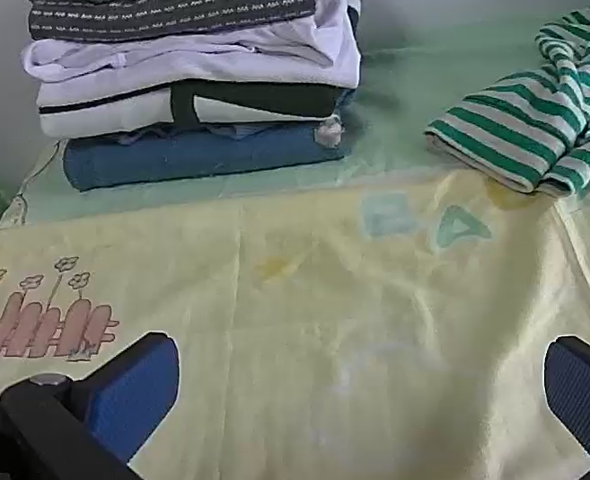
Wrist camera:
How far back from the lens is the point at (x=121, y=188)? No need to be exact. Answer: The camera depth at the point at (x=121, y=188) is 530 mm.
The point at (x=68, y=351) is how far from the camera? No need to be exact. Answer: The z-distance from the camera to the point at (x=68, y=351) is 403 mm.
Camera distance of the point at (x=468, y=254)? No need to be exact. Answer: The point at (x=468, y=254) sits 405 mm from the camera.
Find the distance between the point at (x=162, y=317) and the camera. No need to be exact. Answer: Seen from the camera, the point at (x=162, y=317) lies at a depth of 412 mm.
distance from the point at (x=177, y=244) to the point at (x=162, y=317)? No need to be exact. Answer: The point at (x=177, y=244) and the point at (x=162, y=317) sit about 69 mm from each other.
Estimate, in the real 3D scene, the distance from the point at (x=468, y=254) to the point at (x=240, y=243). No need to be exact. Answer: The straight-line distance between the point at (x=468, y=254) and the point at (x=240, y=243) is 152 mm.
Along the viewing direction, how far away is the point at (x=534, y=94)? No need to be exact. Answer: Along the camera's viewing axis, the point at (x=534, y=94) is 463 mm out.
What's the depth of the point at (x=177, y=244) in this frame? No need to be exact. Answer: In camera coordinates, the point at (x=177, y=244) has a depth of 464 mm.
